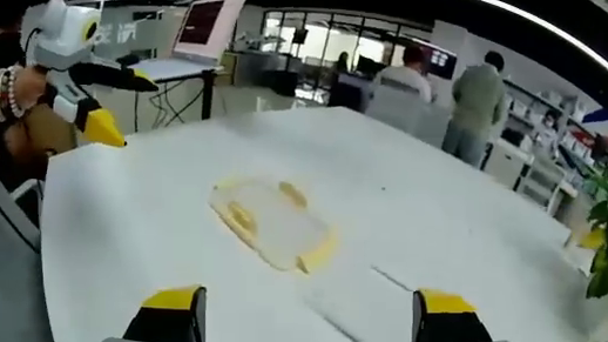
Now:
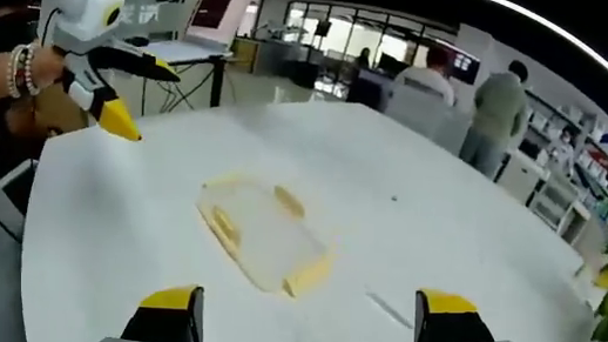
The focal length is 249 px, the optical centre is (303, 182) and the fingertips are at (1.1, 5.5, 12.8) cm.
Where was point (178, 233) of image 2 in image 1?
[196, 229]
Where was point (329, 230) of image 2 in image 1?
[331, 218]
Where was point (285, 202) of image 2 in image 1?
[290, 195]
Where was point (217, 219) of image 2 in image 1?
[234, 213]
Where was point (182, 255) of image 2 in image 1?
[202, 247]
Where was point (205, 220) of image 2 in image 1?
[220, 215]
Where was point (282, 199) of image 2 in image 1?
[287, 192]
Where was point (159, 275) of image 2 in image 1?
[178, 267]
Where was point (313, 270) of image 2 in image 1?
[321, 250]
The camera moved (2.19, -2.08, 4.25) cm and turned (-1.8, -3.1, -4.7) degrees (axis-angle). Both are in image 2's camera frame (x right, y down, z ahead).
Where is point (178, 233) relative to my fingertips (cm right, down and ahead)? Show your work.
Match in image 1: (196, 229)
Lens distortion: too large to triangulate
Depth by eye ≈ 26.9 cm
Right of the camera ≈ -15.0 cm
Down from the camera ≈ 6.1 cm
Offset = (right, down, depth) − fingertips = (-15.0, 6.1, 26.9) − (1.1, 5.5, 12.8) = (-16.1, 0.6, 14.1) cm
Between the fingers? no
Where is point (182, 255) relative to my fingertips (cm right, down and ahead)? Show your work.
Match in image 1: (202, 247)
Lens distortion: too large to triangulate
Depth by eye ≈ 24.6 cm
Right of the camera ≈ -13.5 cm
Down from the camera ≈ 8.1 cm
Offset = (right, down, depth) − fingertips = (-13.5, 8.1, 24.6) − (1.1, 5.5, 12.8) = (-14.6, 2.6, 11.8) cm
Between the fingers? no
